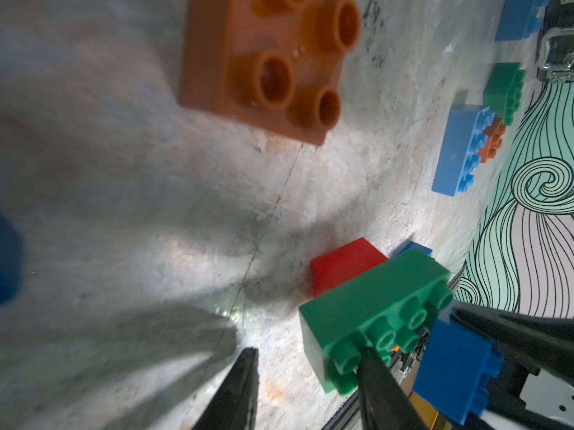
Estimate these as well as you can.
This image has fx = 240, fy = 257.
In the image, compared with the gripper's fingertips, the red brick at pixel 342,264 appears higher.
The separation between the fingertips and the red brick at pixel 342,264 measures 42 millimetres.
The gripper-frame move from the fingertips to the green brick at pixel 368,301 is 25 millimetres to the right, 17 millimetres up and 10 millimetres forward.
